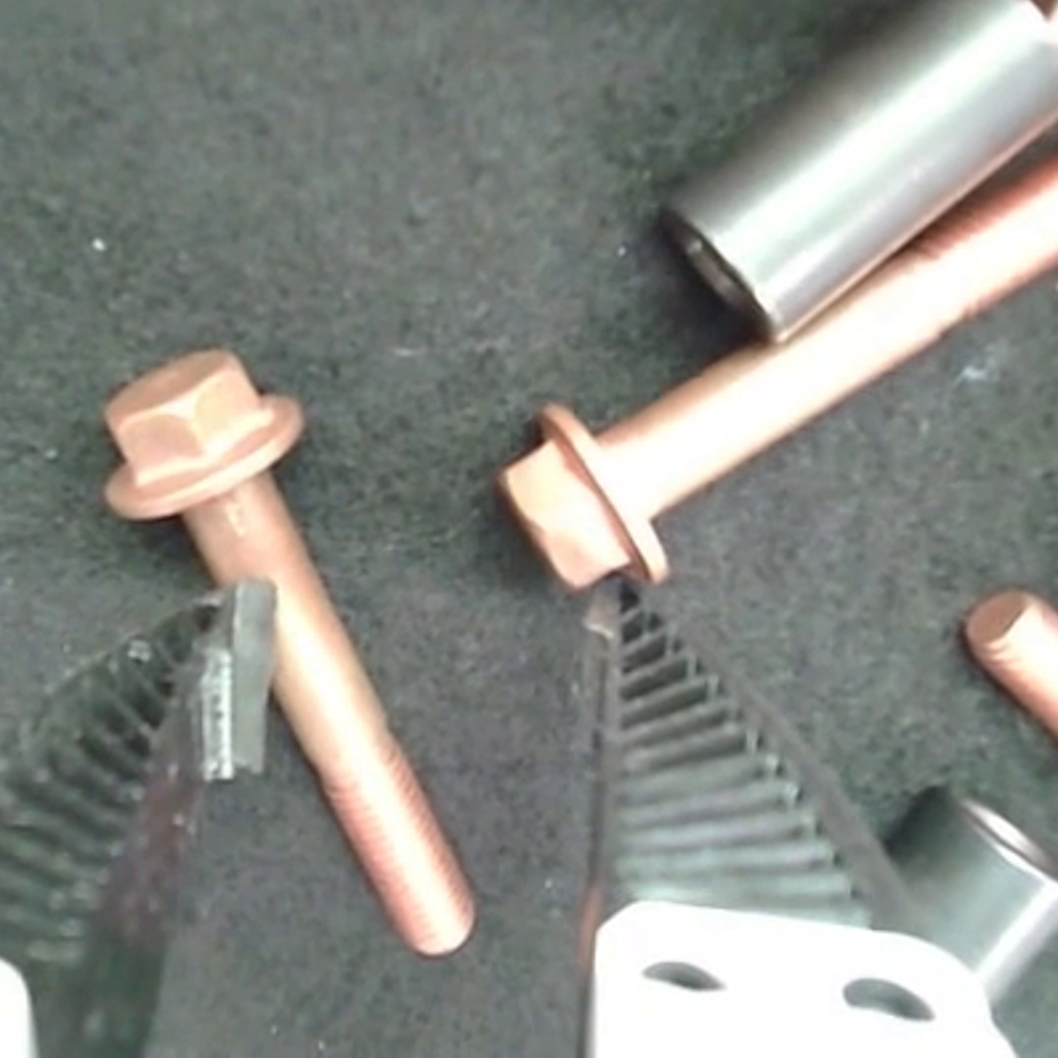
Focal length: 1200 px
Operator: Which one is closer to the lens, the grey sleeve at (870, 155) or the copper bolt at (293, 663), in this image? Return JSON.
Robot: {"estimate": "grey sleeve"}
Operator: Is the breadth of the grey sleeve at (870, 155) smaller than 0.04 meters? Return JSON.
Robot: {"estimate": true}
